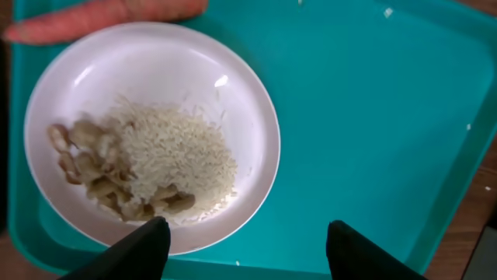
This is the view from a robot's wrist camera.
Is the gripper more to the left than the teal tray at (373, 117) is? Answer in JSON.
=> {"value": true}
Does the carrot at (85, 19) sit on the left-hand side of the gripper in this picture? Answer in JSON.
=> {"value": true}
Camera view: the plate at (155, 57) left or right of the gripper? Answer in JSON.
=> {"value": "left"}
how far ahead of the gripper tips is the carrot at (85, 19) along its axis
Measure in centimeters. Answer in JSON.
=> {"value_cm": 10.1}
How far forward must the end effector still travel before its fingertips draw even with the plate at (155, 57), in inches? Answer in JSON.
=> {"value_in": 4.8}
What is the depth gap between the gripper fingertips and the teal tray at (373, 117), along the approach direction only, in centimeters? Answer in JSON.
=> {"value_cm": 15.3}
